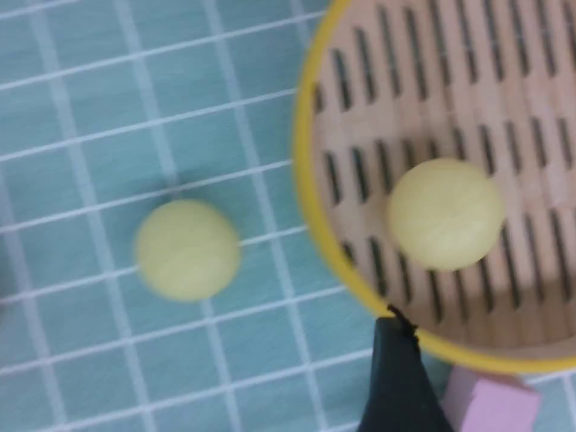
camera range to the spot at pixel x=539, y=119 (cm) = 28.6
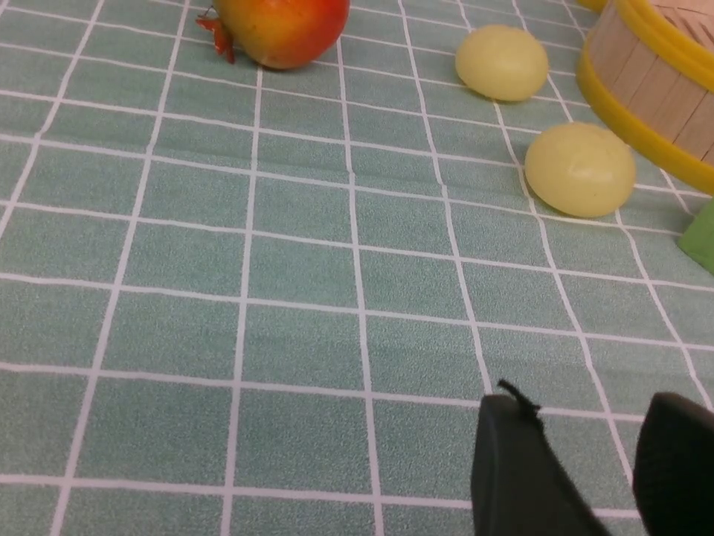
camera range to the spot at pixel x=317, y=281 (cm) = 27.6
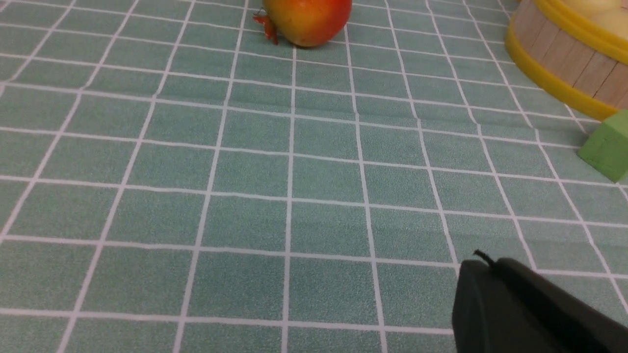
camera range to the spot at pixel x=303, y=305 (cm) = 21.9
